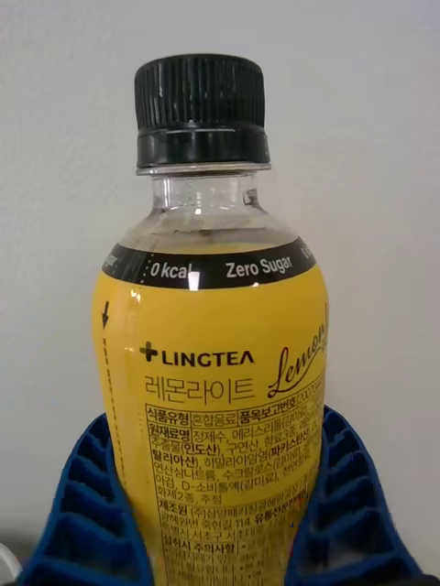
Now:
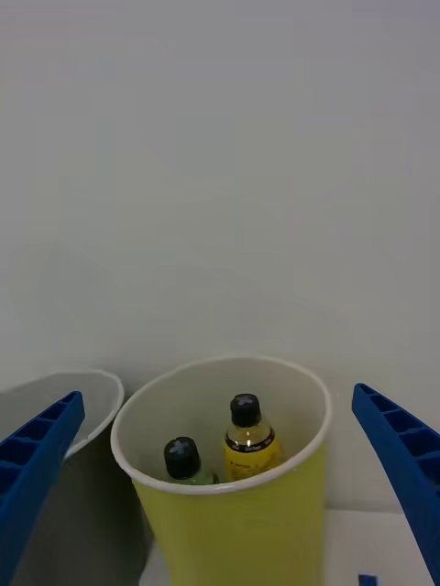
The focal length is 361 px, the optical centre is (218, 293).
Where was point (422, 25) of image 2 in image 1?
out of view
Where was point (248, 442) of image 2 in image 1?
out of view
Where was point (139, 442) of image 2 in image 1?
out of view
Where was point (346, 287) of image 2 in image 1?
out of view
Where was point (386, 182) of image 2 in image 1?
out of view
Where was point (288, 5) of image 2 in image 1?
out of view
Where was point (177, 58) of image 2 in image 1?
out of view
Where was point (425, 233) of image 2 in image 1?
out of view
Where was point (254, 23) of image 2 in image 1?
out of view
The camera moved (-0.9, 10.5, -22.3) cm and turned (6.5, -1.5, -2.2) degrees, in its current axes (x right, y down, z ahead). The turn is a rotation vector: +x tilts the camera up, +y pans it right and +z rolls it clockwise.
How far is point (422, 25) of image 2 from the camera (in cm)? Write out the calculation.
Match in image 1: out of view, so can't triangulate
Depth ≈ 31.8 cm
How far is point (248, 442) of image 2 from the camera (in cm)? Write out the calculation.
Match in image 1: out of view, so can't triangulate
Depth ≈ 35.1 cm
